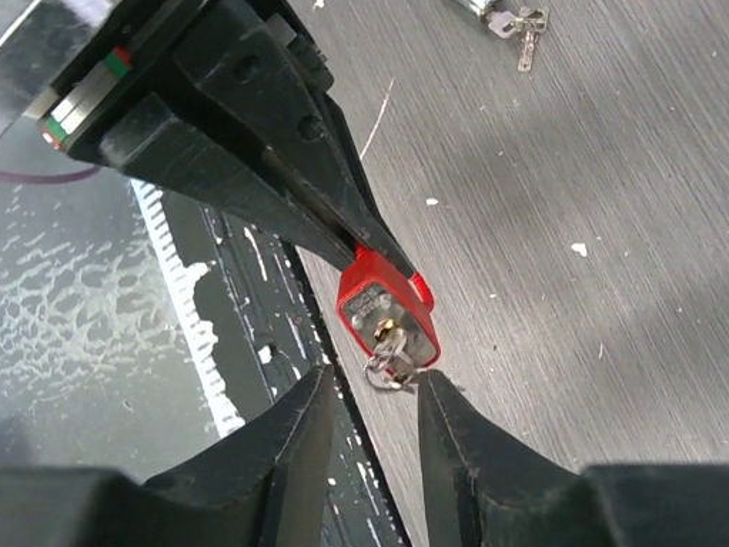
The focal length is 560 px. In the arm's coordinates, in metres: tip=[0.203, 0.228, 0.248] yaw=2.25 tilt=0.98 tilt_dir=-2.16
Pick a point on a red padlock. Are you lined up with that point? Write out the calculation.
Red padlock: pixel (377, 299)
Going straight down, the gripper lands at: (388, 377)
Error right in the image ≈ -0.004 m
Error up in the image ≈ 0.022 m
Image right, in the arm's axes = (cos(yaw), sin(yaw)) = (cos(2.25), sin(2.25)) = (-0.628, 0.778)
Image up, in the arm's axes = (-sin(yaw), cos(yaw)) = (-0.778, -0.628)
Move = error right · image right + error up · image up = -0.004 · (-0.628, 0.778) + 0.022 · (-0.778, -0.628) = (-0.015, -0.017) m
Target = tip + move = (0.203, 0.228) + (-0.015, -0.017) = (0.188, 0.211) m
Length of the move = √((-0.015)² + (-0.017)²) = 0.023 m
Lined up (within 0.02 m)? 0.023 ≥ 0.02, so no
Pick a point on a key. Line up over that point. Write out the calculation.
Key: pixel (531, 20)
Going straight down, the gripper lands at: (388, 377)
Error right in the image ≈ 0.006 m
Error up in the image ≈ 0.215 m
Image right, in the arm's axes = (cos(yaw), sin(yaw)) = (cos(2.25), sin(2.25)) = (-0.628, 0.778)
Image up, in the arm's axes = (-sin(yaw), cos(yaw)) = (-0.778, -0.628)
Move = error right · image right + error up · image up = 0.006 · (-0.628, 0.778) + 0.215 · (-0.778, -0.628) = (-0.171, -0.130) m
Target = tip + move = (0.203, 0.228) + (-0.171, -0.130) = (0.032, 0.098) m
Length of the move = √((-0.171)² + (-0.130)²) = 0.215 m
Lined up already (within 0.02 m)? 0.215 ≥ 0.02, so no
